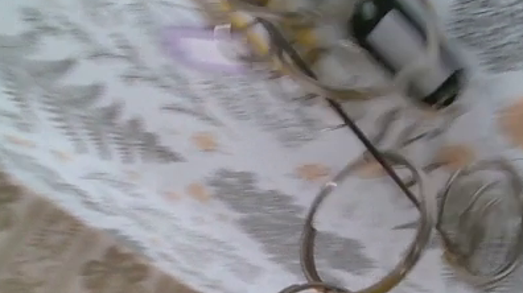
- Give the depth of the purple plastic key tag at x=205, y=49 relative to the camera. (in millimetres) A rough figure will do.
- about 226 mm
